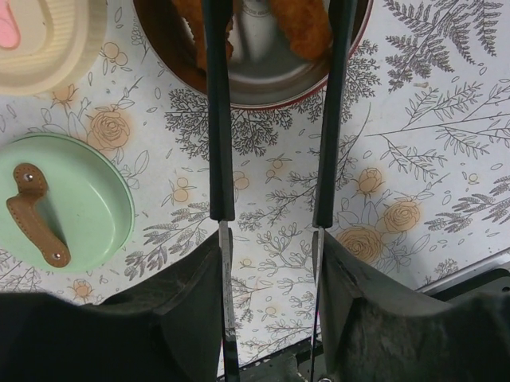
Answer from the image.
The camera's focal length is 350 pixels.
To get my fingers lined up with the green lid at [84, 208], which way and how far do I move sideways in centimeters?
13.3 cm to the left
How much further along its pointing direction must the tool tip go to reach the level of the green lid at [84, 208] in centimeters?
6.5 cm
